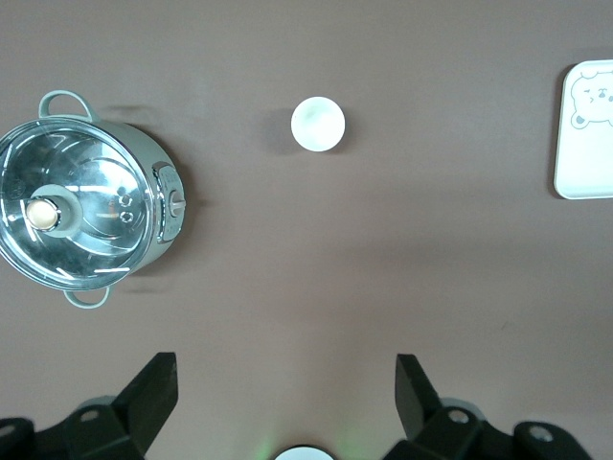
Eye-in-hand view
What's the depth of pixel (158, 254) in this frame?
Its depth is about 593 millimeters.
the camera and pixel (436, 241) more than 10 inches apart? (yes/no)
Yes
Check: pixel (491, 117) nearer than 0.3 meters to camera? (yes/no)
No
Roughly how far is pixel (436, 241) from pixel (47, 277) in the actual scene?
About 622 millimeters.
